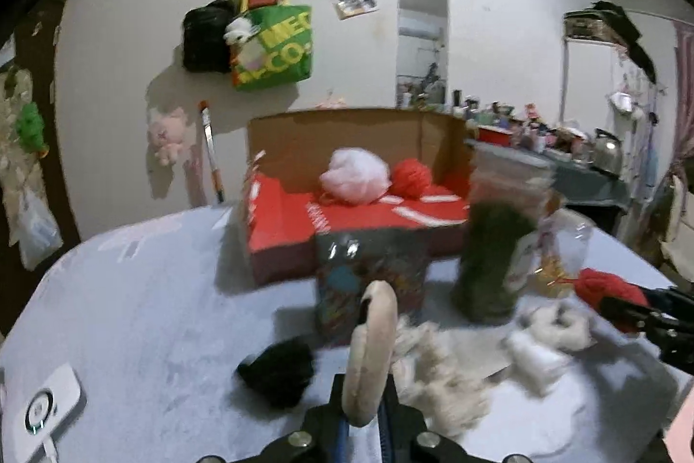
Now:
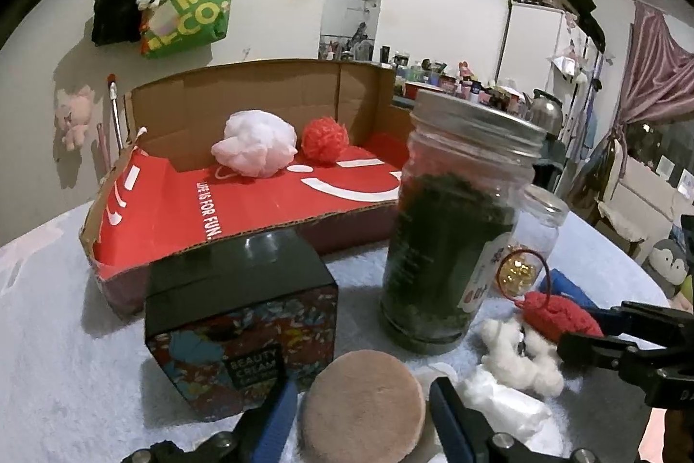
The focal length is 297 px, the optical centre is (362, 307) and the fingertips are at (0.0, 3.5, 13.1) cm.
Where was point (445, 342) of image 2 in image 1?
[498, 316]
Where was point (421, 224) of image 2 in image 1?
[480, 230]
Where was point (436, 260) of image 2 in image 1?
[487, 255]
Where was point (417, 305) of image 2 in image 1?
[478, 284]
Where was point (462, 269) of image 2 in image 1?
[504, 260]
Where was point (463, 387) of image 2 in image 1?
[506, 339]
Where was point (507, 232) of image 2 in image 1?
[533, 233]
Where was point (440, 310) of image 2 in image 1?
[491, 289]
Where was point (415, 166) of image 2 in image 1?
[474, 195]
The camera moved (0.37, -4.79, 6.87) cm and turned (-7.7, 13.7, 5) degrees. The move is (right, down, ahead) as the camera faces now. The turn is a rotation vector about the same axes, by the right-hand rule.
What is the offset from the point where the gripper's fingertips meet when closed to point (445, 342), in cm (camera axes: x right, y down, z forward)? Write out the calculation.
Same point in image 1: (498, 316)
Lens distortion: small
Corrected for the turn = (498, 316) rotated by (7.7, -13.7, -5) degrees = (418, 269)
Disparity in y = 269 - 342 = -73 px
Pixels from centre = 269 - 307 = -38 px
Depth = (focal length * move down - pixels from centre * move ahead) / disparity = (297 * (-4.79) - (-38) * 6.87) / (-73) = (-1422.63 - (-261.06)) / (-73) = -1161.57 / (-73) = 15.9 cm
Right of the camera ~ 4.6 cm
Down from the camera ~ 1.9 cm
Offset = (right, down, depth) - fingertips = (4.6, 1.9, 15.9) - (0.0, 3.5, 13.1) = (4.6, -1.6, 2.8) cm
Would the fingertips close on that exact spot? no
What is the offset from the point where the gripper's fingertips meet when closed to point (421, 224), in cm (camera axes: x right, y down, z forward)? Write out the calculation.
Same point in image 1: (480, 230)
Lens distortion: too large to triangulate
Estimated depth ~ 11.9 cm
Right of the camera ~ 2.5 cm
Down from the camera ~ -3.5 cm
Offset = (right, down, depth) - fingertips = (2.5, -3.5, 11.9) - (0.0, 3.5, 13.1) = (2.5, -7.0, -1.2) cm
Would the fingertips close on that exact spot? no
